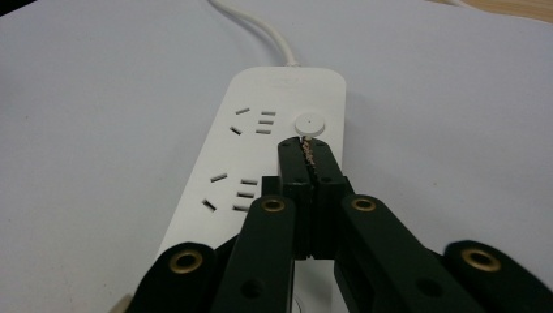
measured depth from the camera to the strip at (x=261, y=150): 5 inches
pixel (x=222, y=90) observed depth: 9 inches
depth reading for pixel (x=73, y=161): 7 inches
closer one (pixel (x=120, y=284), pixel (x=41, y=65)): pixel (x=120, y=284)
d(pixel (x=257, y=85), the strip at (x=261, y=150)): 2 inches
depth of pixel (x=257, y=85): 7 inches
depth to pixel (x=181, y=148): 7 inches
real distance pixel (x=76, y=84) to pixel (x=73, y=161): 4 inches
